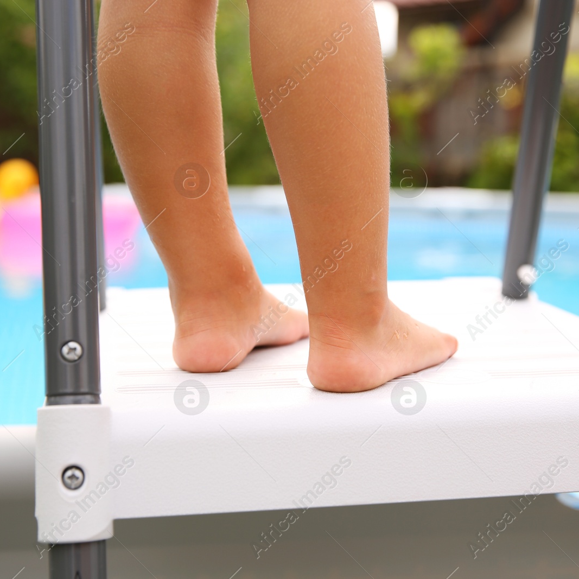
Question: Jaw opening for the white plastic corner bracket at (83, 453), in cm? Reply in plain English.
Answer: The span of the white plastic corner bracket at (83, 453) from edge to edge is 6 centimetres.

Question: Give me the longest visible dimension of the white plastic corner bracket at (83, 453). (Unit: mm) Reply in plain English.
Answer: Along its longest axis, the white plastic corner bracket at (83, 453) measures 95 millimetres.

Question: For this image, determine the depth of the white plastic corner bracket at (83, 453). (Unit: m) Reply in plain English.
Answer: In this image, the depth of the white plastic corner bracket at (83, 453) is roughly 0.75 metres.

